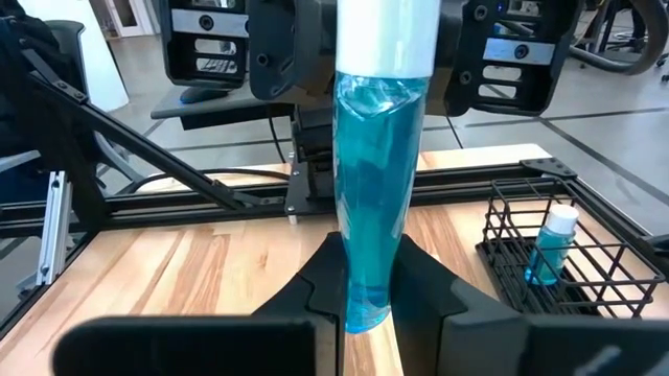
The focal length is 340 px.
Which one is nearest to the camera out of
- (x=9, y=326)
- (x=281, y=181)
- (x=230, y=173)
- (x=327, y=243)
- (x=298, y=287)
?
(x=298, y=287)

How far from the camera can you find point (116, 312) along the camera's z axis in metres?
0.384

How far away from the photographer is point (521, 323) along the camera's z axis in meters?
0.038

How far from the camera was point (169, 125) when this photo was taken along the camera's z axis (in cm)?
330.5

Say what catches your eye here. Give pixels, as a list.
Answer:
- small bottle [550, 243]

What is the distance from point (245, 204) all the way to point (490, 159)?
440 mm

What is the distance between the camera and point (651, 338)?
3.4 cm

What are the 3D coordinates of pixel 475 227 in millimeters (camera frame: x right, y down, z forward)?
(192, 53, 462)

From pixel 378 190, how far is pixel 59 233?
538 millimetres

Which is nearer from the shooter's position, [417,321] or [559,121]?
[417,321]

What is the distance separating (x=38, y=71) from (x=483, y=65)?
50.1 centimetres

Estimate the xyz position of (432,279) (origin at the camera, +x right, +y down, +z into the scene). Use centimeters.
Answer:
(2.1, 1.9, 7.2)

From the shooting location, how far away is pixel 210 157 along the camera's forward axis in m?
2.609

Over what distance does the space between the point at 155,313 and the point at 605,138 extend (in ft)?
10.679

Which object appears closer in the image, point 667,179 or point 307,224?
point 307,224

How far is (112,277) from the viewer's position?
43.5 cm

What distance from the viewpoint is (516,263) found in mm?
383

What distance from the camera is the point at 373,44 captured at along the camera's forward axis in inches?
2.60
